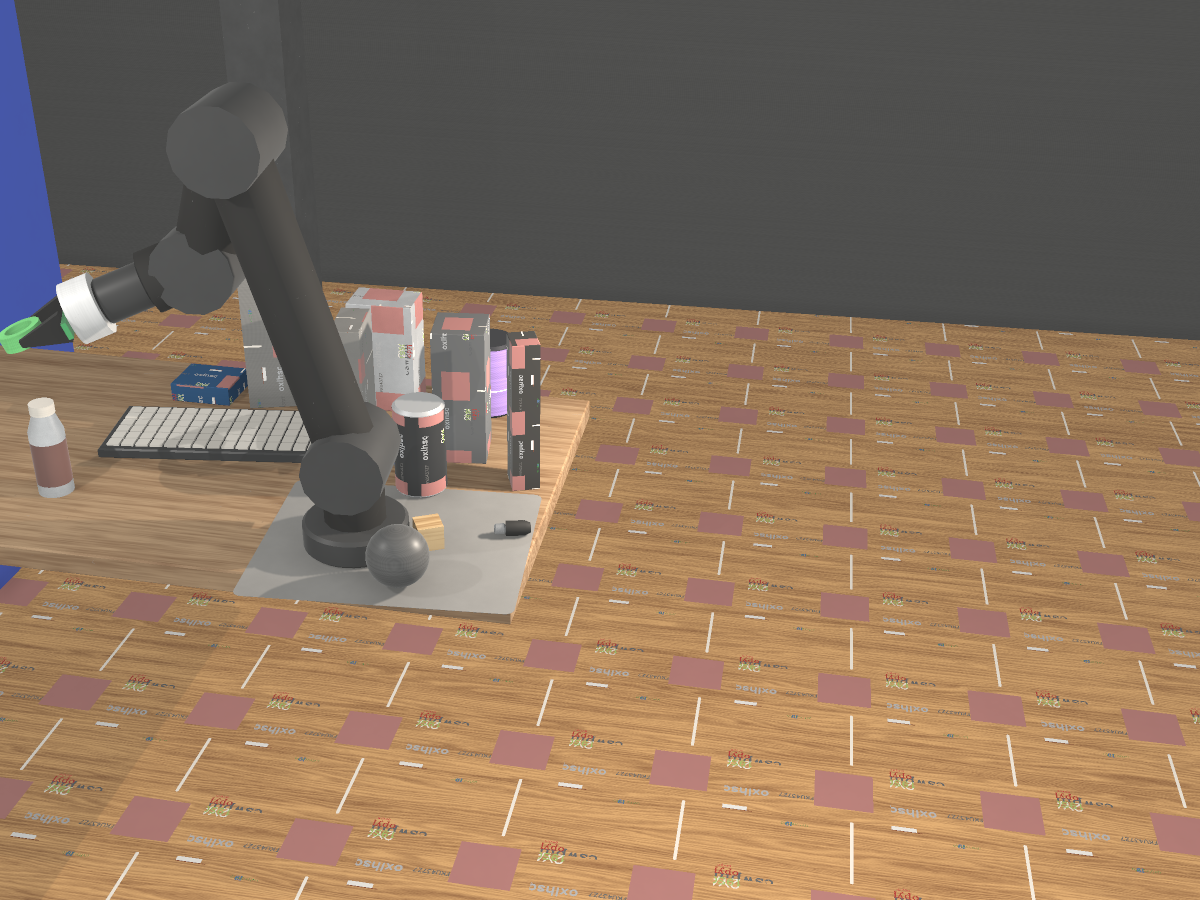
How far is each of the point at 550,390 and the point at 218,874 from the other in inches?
78.09

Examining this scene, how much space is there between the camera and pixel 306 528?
1.59m

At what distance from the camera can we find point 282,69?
258.5 cm

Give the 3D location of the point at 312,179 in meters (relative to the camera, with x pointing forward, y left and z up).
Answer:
(2.793, 0.591, 0.556)

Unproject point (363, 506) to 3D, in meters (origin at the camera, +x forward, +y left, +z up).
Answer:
(1.548, 0.270, -0.064)

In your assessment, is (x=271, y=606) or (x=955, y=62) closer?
(x=271, y=606)

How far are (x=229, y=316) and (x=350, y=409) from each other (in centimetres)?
307.2

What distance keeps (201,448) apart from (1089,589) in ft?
7.06

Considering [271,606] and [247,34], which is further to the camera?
[271,606]

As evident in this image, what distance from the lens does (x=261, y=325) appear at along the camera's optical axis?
6.179 ft

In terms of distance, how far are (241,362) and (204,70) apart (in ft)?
3.40

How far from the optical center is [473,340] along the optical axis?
1.73 m

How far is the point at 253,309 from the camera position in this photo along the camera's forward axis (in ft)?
6.14

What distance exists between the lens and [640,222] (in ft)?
14.72

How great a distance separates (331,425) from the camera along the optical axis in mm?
1520

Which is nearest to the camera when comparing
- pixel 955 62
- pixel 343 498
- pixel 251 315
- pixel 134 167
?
pixel 343 498

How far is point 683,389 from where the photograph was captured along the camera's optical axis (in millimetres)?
4026

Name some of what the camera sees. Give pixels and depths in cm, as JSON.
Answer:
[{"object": "bottle", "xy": [49, 450], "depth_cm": 167.5}, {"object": "keyboard", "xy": [208, 435], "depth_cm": 182.8}]
